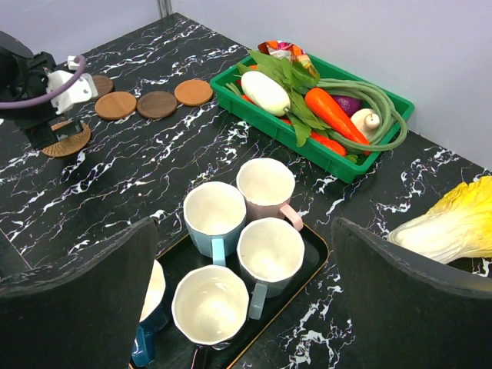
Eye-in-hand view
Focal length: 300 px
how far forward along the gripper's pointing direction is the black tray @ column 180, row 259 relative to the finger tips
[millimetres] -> Estimated 136 millimetres.
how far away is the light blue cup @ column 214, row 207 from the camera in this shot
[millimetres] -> I'd estimate 422 millimetres.
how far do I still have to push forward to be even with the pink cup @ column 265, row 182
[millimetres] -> Roughly 214 millimetres ahead of the tips.
